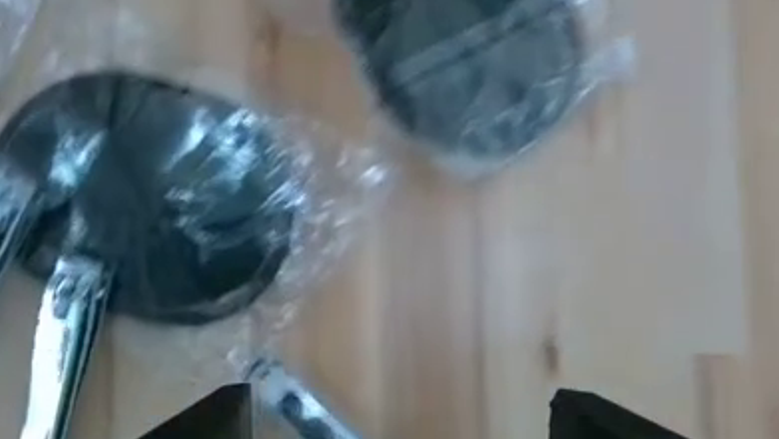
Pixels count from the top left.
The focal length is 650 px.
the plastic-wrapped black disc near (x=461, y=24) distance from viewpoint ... 21 cm
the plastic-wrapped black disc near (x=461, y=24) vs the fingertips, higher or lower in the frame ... higher
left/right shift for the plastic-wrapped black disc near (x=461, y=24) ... 3 cm right
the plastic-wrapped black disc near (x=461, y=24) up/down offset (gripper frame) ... 7 cm up
